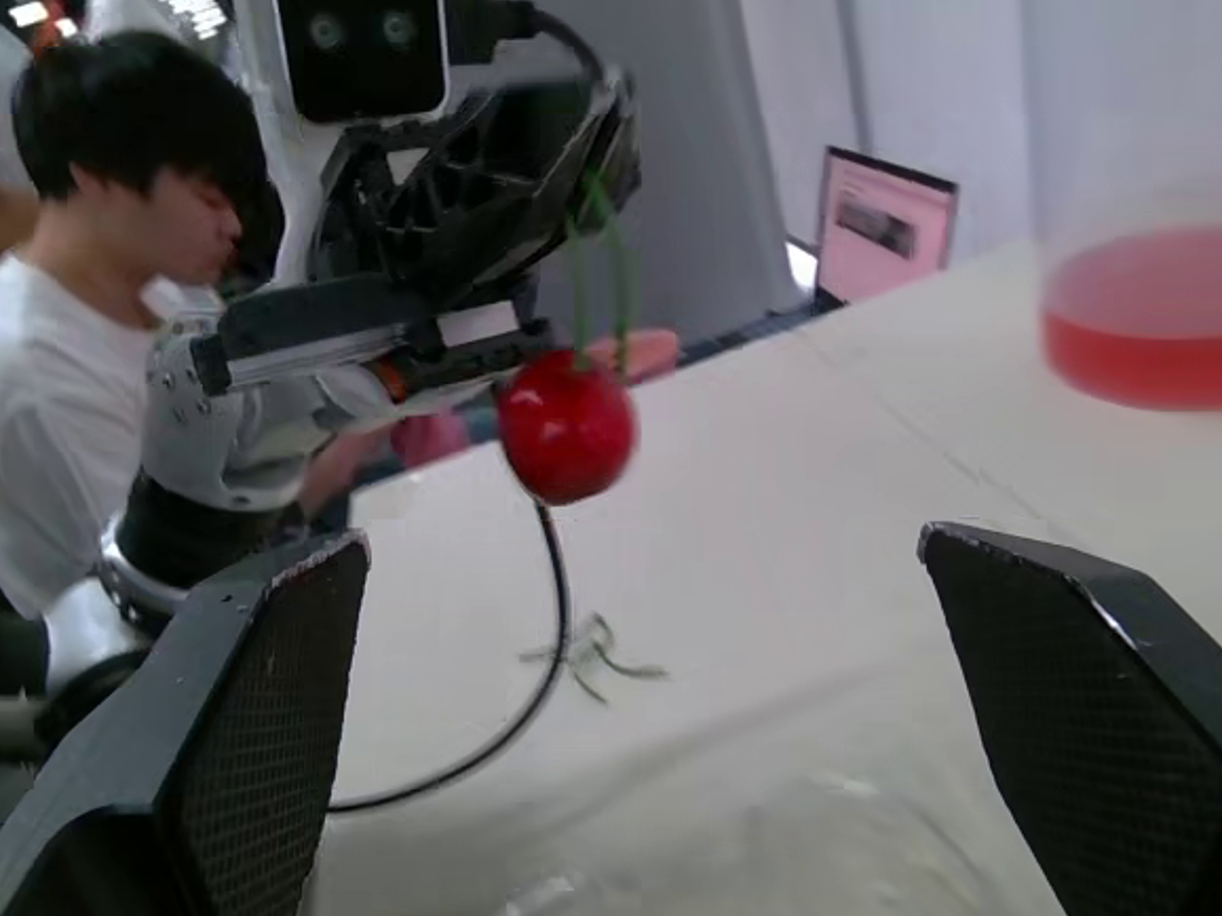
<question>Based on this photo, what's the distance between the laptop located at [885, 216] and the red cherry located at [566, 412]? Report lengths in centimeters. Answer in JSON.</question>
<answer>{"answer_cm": 95.0}</answer>
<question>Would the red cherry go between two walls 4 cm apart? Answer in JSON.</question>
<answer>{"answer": true}</answer>
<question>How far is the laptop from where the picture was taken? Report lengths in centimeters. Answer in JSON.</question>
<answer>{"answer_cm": 96.6}</answer>
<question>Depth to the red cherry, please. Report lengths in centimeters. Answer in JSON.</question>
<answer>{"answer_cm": 14.5}</answer>
